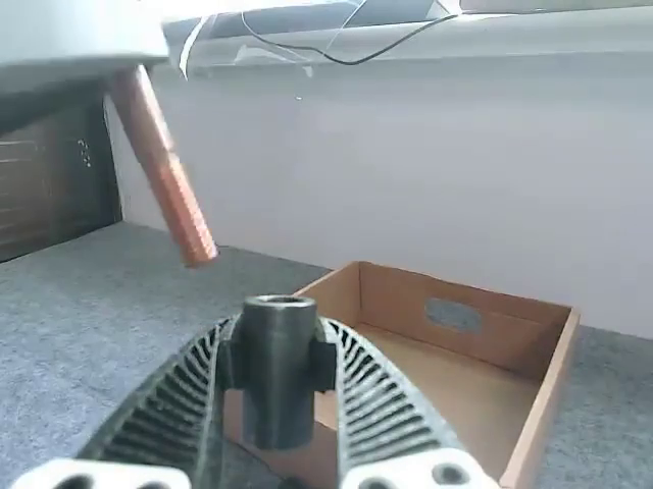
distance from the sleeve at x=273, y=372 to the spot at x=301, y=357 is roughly 0.007 m
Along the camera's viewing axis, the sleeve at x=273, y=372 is 0.110 m out.
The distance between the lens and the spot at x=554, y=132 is 0.415 m.
